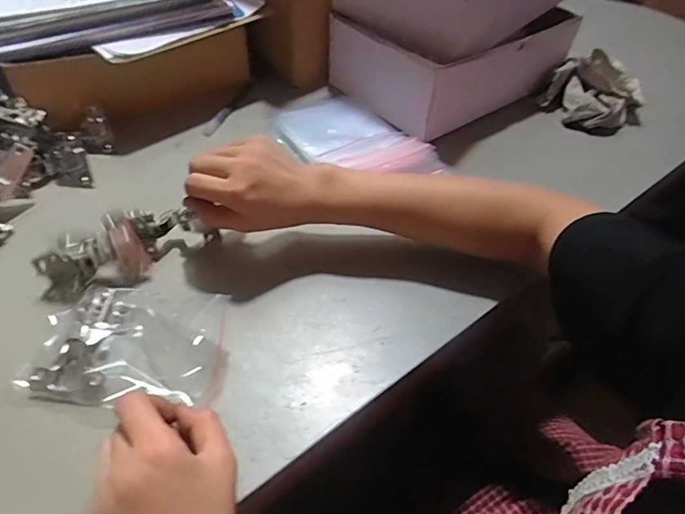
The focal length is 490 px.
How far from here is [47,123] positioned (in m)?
0.579

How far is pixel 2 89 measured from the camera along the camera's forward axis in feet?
1.787

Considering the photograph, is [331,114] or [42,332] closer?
[42,332]

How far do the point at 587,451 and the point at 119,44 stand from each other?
715mm

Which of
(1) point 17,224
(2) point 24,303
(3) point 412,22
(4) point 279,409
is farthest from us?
(3) point 412,22

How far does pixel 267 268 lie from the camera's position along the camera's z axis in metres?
0.557

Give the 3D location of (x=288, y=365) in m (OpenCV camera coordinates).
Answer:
(-0.046, 0.092, 0.419)

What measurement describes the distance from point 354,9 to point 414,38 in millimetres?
90

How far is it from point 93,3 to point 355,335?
1.574 ft

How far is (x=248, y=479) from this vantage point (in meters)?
0.351

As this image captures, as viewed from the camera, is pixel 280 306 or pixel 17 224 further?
pixel 17 224

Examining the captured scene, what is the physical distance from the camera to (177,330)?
0.429 metres

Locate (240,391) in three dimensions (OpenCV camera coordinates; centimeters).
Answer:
(-8.3, 11.0, 40.0)

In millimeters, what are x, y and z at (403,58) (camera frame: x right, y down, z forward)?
(74, -239, 594)

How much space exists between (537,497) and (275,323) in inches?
15.09

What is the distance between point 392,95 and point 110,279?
1.413ft

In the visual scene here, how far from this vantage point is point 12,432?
367 millimetres

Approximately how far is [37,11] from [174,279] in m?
0.350

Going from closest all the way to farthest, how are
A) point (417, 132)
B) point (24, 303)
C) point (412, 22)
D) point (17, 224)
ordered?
point (24, 303), point (17, 224), point (412, 22), point (417, 132)

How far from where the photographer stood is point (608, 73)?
2.250ft

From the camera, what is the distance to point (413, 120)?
2.249 feet

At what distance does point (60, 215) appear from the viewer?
51.9 centimetres

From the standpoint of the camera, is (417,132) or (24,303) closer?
(24,303)
